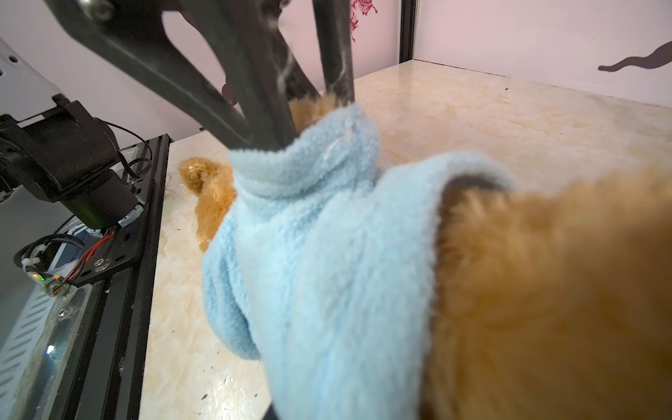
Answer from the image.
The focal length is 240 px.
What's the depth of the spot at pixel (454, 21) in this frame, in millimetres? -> Approximately 600 millimetres.
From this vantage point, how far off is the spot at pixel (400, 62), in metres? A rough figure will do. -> Maybe 0.76 metres.
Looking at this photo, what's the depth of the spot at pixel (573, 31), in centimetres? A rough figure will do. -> Approximately 42 centimetres.
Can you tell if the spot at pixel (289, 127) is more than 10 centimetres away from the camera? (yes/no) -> No.
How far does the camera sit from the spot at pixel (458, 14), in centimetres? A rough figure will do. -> 59 centimetres or so.
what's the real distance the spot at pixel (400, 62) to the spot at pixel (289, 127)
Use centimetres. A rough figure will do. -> It's about 84 centimetres.
